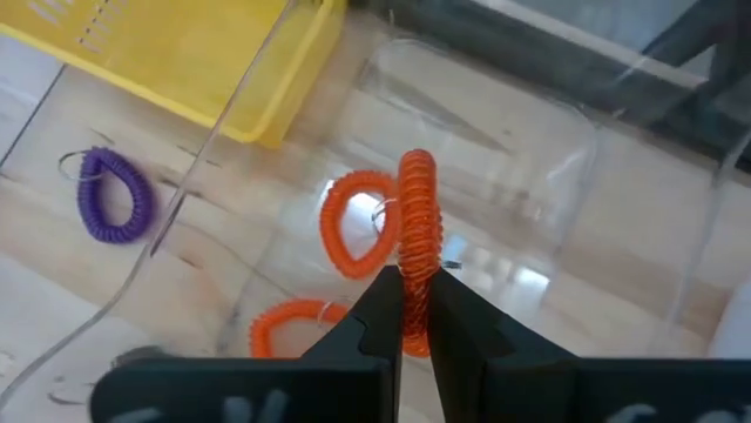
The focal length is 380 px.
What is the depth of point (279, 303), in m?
0.206
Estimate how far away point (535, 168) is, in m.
0.214
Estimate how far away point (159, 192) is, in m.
0.220
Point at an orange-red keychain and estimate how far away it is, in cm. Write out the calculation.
Position in the image: (418, 235)
Opposite edges: (420, 149), (420, 356)
Size in pixels = 356 - 149 = 207 px
Real size ~ 5.7 cm
Distance from the camera = focal length * real size / size in pixels = 380 * 5.7 / 207 = 10.5 cm
